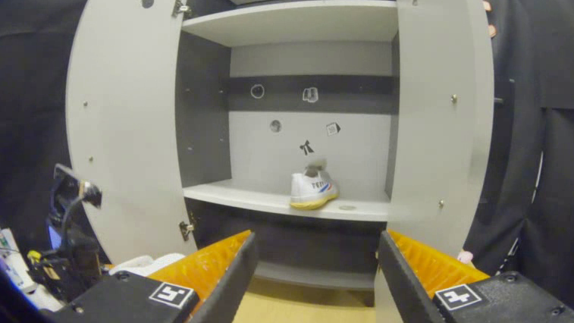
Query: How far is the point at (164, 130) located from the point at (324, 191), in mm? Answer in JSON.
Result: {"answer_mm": 379}
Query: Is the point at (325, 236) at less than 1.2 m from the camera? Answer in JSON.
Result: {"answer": true}
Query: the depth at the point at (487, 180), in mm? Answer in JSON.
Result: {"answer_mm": 755}
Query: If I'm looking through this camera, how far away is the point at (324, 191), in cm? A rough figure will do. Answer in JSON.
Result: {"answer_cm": 49}
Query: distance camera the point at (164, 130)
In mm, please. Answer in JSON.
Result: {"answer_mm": 488}
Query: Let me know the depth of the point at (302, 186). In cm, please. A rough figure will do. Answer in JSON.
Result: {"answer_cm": 45}
